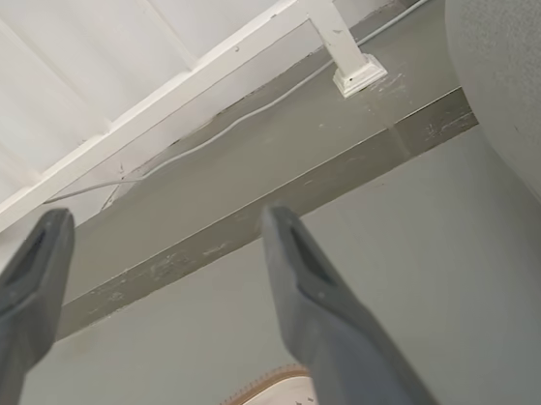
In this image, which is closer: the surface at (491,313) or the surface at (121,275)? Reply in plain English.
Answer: Comparing the surface at (491,313) with the surface at (121,275), the nearer to the camera is the surface at (491,313).
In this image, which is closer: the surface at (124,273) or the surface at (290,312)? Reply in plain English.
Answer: Comparing the surface at (124,273) with the surface at (290,312), the nearer to the camera is the surface at (290,312).
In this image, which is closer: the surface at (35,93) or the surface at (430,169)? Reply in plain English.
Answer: Comparing the surface at (35,93) with the surface at (430,169), the nearer to the camera is the surface at (430,169).
